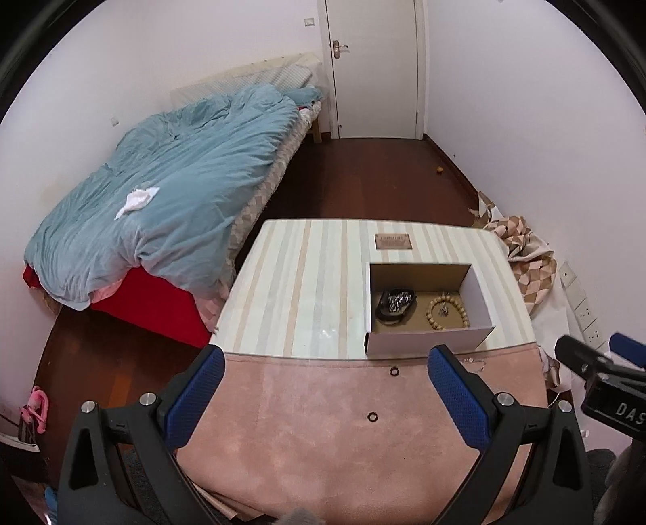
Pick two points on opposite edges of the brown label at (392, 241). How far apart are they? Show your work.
Real size: about 7.4 cm
Endpoints: (375, 241), (410, 241)
Size in the image = 410 - 375 = 35 px
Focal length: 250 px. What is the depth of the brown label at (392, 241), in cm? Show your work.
Depth = focal length * real size / size in the image = 250 * 7.4 / 35 = 52.9 cm
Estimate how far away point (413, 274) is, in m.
0.377
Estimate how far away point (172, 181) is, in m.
0.471
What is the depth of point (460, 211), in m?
1.309
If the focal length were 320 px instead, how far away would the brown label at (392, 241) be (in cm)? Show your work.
Depth = focal length * real size / size in the image = 320 * 7.4 / 35 = 67.7 cm
